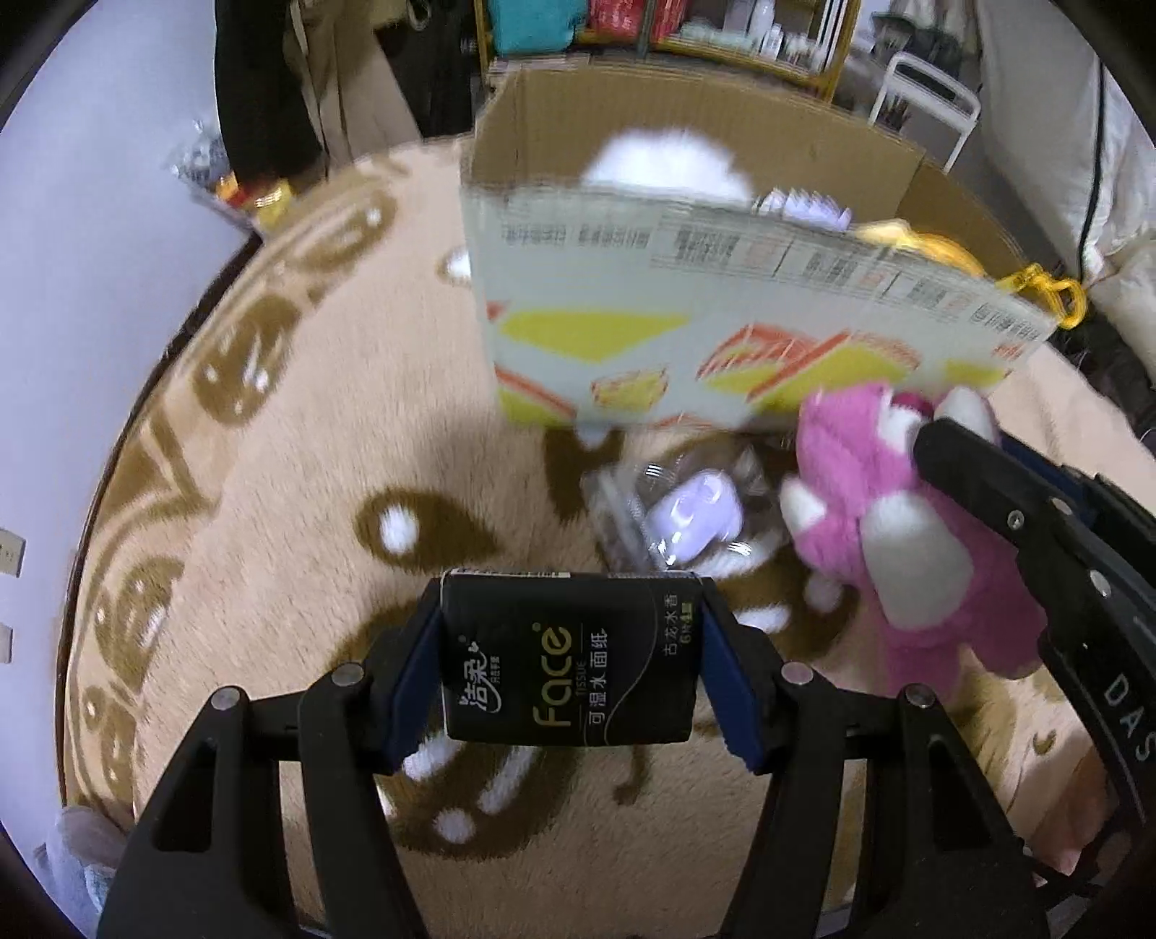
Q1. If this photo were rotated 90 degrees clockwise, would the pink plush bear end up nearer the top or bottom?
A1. bottom

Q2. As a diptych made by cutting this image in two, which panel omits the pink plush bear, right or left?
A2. left

